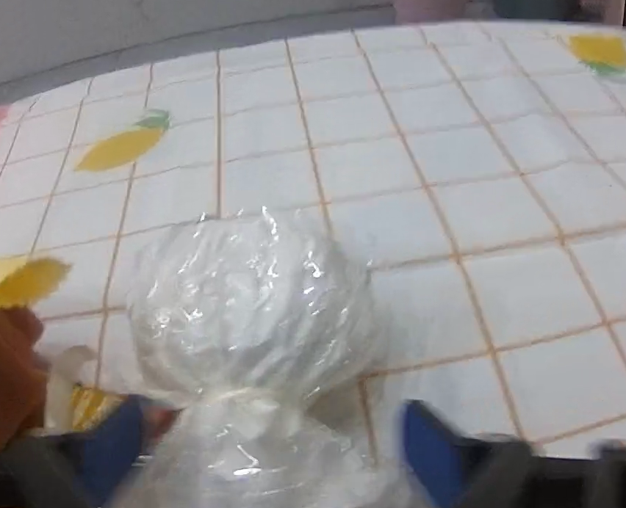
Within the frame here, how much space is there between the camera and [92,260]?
0.770ft

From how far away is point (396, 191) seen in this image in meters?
0.245

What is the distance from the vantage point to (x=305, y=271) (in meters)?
0.129

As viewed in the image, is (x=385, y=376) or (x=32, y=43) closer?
(x=385, y=376)

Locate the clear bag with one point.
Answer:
(256,327)

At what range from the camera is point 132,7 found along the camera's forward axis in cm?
135.6

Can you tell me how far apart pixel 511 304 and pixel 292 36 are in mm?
1321

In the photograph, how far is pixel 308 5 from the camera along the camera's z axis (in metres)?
1.427

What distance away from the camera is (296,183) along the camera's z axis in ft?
0.839

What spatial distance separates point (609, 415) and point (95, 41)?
1.583 meters

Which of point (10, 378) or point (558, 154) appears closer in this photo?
point (10, 378)

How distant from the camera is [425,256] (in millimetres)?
215

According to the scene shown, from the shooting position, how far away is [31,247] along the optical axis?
0.811ft

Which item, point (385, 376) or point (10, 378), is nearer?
point (10, 378)

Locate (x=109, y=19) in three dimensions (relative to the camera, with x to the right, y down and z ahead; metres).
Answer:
(-0.557, -0.666, 1.369)

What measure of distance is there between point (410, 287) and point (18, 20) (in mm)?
1565

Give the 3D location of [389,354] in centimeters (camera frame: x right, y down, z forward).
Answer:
(2.6, 3.4, 18.5)

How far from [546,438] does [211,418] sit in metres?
0.108
